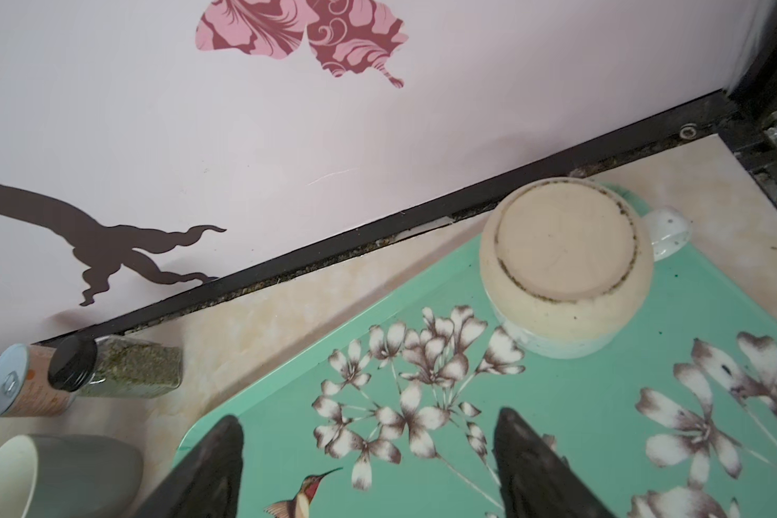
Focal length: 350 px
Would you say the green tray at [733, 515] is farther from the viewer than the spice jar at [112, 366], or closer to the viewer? closer
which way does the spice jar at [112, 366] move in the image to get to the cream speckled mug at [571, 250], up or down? up
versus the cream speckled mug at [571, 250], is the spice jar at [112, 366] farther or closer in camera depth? farther
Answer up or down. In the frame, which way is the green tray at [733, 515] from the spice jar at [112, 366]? down
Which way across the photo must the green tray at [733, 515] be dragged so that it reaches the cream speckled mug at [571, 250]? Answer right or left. left
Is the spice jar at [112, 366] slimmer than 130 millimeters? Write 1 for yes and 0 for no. 1
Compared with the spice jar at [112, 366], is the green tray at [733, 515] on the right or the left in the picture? right
